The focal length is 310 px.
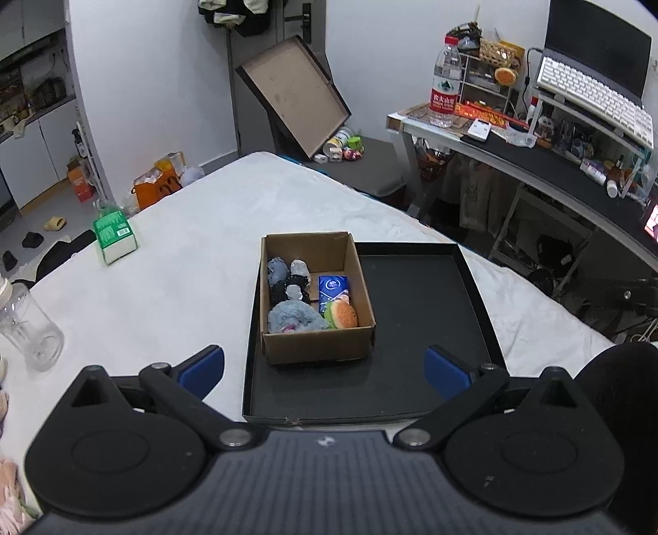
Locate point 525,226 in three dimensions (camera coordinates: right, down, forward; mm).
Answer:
(723, -178, 929)

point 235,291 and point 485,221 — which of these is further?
point 485,221

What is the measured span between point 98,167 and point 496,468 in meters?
1.922

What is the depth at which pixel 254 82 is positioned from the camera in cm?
80.5

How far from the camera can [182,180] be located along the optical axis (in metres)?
1.507

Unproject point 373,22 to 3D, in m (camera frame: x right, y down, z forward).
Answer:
(0.182, -0.976, 0.870)

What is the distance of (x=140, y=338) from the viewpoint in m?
0.480

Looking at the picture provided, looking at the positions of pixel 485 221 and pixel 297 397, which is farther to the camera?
pixel 485 221

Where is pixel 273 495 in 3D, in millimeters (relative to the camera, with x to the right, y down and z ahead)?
(-9, 38, 42)

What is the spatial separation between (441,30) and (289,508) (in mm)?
1195

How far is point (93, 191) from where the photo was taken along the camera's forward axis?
5.390 feet

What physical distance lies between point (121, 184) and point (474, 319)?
1763 mm

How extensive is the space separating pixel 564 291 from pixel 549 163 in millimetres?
511

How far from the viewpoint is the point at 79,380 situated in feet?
0.220

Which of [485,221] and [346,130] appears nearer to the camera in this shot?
[485,221]

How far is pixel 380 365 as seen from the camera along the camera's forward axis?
46.1cm

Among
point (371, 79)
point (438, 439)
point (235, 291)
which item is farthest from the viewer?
point (371, 79)

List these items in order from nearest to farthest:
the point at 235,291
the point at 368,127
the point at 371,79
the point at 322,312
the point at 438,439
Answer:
1. the point at 438,439
2. the point at 322,312
3. the point at 235,291
4. the point at 371,79
5. the point at 368,127

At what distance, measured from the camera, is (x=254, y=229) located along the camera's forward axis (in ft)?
2.277

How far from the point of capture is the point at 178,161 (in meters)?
1.524

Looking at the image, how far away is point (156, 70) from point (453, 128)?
5.012ft

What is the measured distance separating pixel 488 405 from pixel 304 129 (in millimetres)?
1060

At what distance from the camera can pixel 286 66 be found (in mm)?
901
